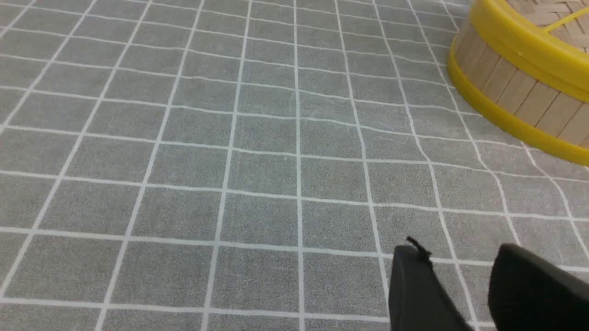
From the look of it, the basket located at [515, 92] is 33.6 centimetres from the camera.
The spot at [365, 237] sits 24.9 centimetres from the camera.
Relative to the camera, the spot at [401, 37] sits at a depth of 44.4 centimetres.
The spot at [468, 168] sits 31.1 centimetres from the camera.
The scene depth at the spot at [343, 42] is 41.4 centimetres.
